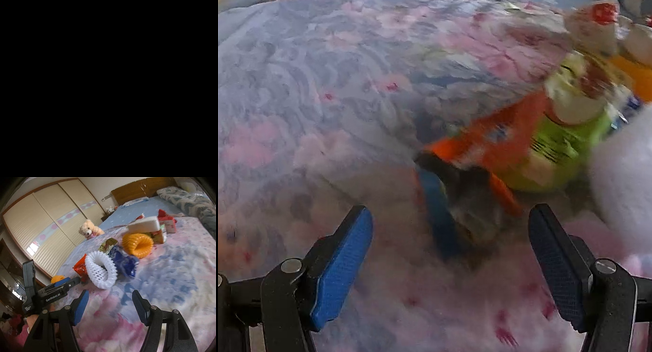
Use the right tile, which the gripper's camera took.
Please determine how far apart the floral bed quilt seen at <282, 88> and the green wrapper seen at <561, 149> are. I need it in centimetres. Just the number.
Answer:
23.0
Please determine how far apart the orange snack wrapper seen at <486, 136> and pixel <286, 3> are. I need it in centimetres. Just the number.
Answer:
39.3
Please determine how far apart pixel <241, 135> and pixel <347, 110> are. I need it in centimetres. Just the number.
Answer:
9.1
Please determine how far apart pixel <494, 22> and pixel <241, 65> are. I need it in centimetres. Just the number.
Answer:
29.9
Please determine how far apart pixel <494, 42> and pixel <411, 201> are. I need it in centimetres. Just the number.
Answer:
20.7
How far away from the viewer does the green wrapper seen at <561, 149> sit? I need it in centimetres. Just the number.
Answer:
15.5
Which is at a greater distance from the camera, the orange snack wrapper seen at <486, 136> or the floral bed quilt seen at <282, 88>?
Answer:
floral bed quilt
